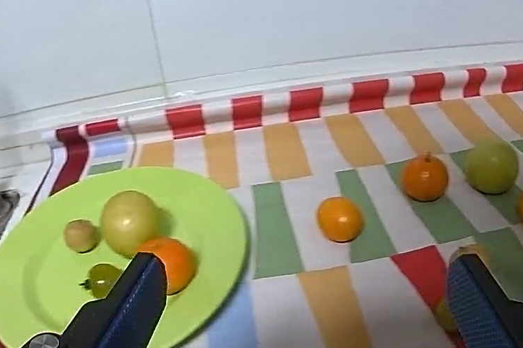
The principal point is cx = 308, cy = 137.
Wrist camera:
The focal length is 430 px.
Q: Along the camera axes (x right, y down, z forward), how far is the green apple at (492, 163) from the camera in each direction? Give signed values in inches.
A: (6.2, 0.6, 13.4)
